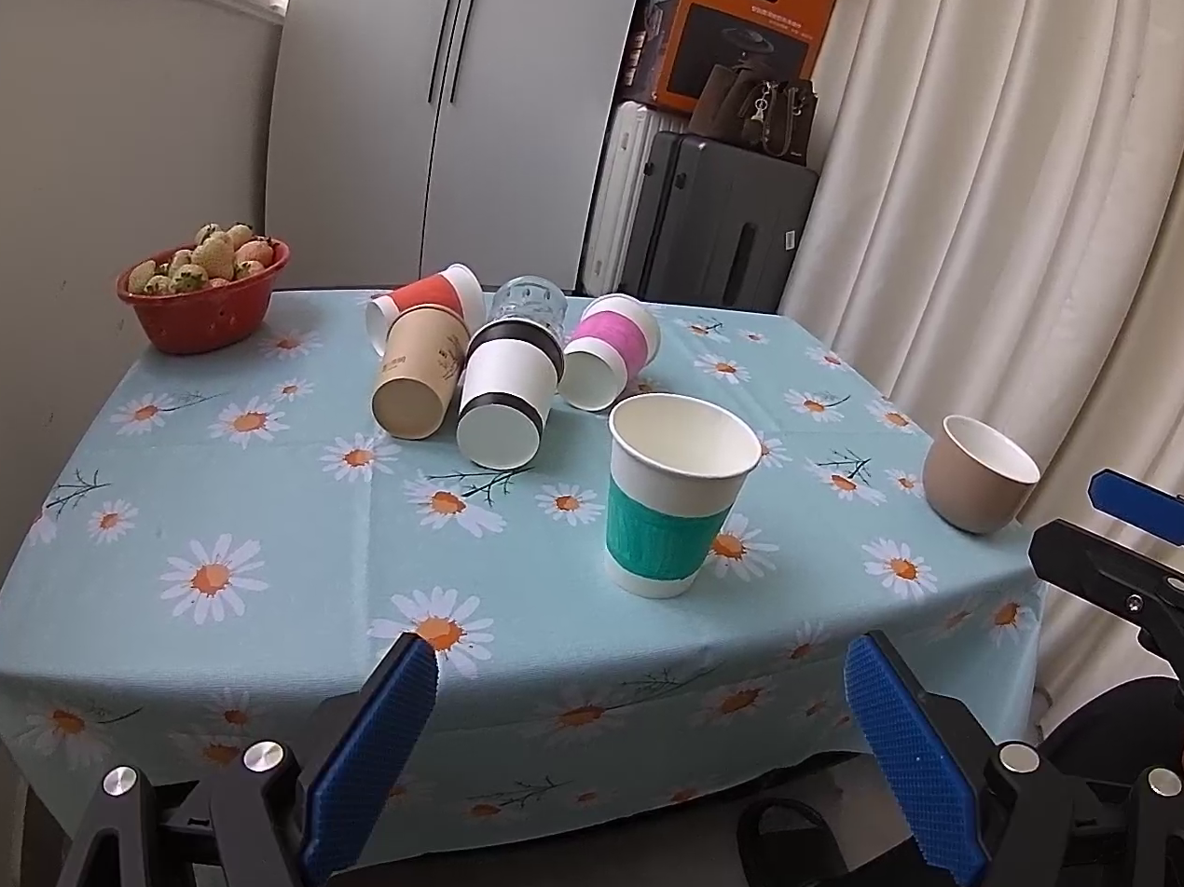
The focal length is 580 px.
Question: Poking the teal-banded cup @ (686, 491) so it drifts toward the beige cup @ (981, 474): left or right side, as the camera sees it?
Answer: Left

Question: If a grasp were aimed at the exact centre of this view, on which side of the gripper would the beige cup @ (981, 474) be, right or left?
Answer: Right

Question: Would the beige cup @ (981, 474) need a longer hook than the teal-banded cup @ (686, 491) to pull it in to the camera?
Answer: Yes

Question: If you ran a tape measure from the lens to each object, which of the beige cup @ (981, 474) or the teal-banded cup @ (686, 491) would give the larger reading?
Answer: The beige cup

